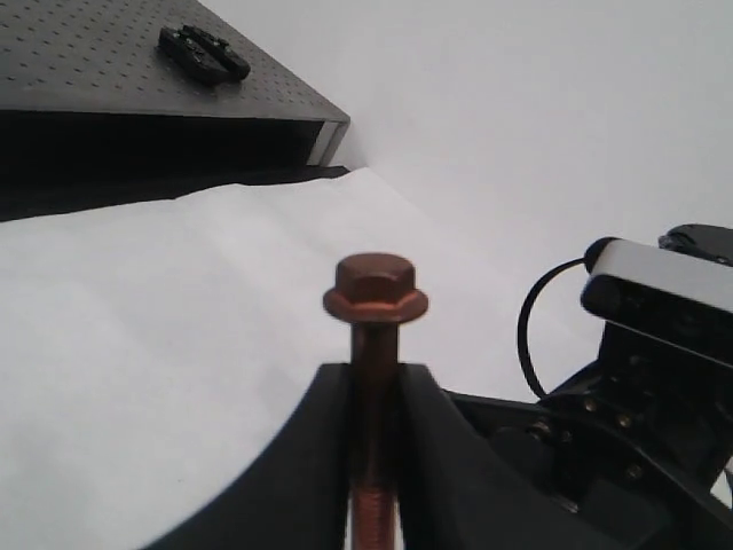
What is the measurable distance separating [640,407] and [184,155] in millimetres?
522

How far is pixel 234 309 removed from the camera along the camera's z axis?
45.0cm

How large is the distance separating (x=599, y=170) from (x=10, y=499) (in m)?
0.660

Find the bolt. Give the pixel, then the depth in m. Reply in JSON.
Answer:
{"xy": [375, 300], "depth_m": 0.106}

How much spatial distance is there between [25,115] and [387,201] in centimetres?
47.1

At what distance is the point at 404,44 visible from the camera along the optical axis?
0.794 metres

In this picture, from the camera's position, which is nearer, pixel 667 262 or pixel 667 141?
pixel 667 262

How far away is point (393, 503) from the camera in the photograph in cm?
11.1

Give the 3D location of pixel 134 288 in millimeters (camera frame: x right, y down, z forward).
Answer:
(-170, 27, 415)

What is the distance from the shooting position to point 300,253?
0.570 m

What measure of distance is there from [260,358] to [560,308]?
47.5cm

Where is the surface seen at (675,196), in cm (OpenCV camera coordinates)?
(35.5, -6.3, 65.9)

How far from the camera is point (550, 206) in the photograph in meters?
0.737

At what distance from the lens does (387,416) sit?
10.8 centimetres

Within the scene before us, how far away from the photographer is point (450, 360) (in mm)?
549

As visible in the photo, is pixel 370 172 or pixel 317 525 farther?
pixel 370 172

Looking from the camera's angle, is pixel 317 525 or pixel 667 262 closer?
pixel 317 525

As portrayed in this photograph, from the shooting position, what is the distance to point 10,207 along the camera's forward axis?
43.7 centimetres
